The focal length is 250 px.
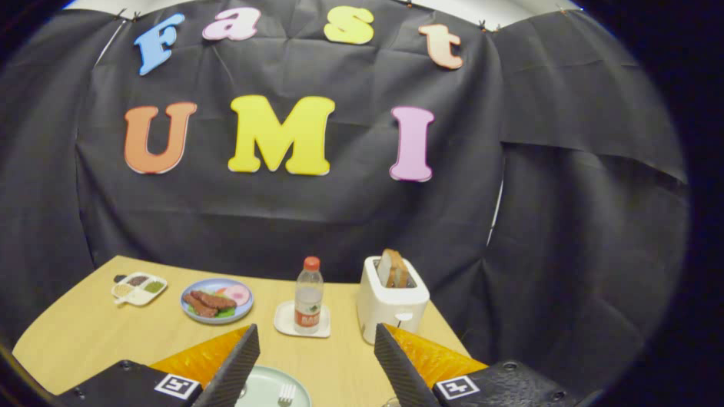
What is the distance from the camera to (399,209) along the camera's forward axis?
878 millimetres

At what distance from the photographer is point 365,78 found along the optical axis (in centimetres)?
77.0

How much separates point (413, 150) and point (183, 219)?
2.821ft

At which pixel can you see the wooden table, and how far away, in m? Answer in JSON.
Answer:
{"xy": [344, 382], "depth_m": 0.361}

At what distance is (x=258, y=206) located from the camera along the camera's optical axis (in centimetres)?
76.7

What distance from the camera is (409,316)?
446 millimetres

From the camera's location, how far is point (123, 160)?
589 millimetres

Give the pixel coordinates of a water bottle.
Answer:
[308, 296]

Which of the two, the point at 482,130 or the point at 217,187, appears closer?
the point at 217,187

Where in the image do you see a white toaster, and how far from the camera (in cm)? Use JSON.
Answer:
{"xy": [390, 299], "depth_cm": 45.4}

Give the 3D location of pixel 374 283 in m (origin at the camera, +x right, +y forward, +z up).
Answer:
(0.032, 0.509, -0.197)

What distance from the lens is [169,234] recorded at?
0.697 m

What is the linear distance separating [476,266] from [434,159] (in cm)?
53.7

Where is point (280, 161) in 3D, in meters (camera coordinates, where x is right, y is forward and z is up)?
(-0.257, 0.760, 0.158)

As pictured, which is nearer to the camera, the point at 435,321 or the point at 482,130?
the point at 435,321

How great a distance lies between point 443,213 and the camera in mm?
905

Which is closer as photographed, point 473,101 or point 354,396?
point 354,396

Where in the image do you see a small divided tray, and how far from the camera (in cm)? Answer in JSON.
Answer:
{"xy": [138, 288], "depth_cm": 45.5}

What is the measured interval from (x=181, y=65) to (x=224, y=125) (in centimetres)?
38.4

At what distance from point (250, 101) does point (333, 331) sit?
2.714 ft

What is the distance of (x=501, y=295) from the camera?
2.620ft
